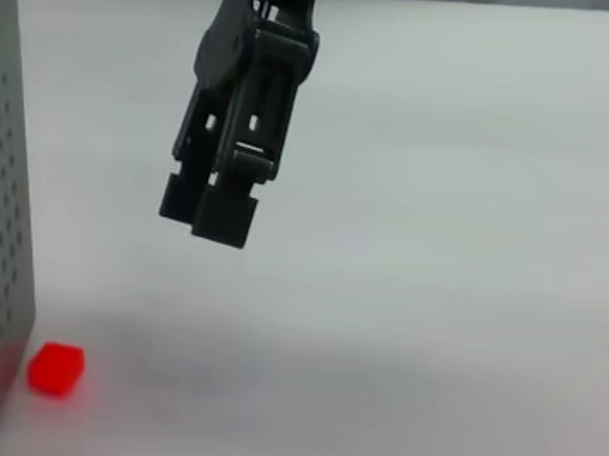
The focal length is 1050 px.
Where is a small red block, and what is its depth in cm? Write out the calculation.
Pixel: (54, 372)
Edge pixels: (30, 365), (79, 375)
Span in the image = √((79 − 30)² + (375 − 365)²) = 50 px
True span ≈ 1.8 cm
Depth = focal length × true span / span in the image = 1050 × 1.8 / 50 = 37.8 cm
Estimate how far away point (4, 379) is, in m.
0.37
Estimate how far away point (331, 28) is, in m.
0.76
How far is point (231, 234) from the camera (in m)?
0.32
